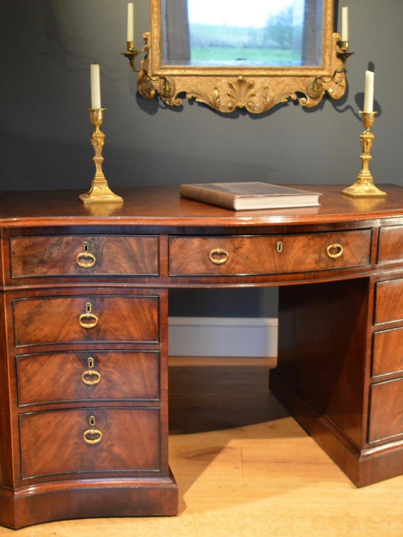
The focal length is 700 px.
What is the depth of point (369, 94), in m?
2.332
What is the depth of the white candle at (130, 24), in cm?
282.6
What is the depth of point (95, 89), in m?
2.082
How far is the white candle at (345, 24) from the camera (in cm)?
293.0
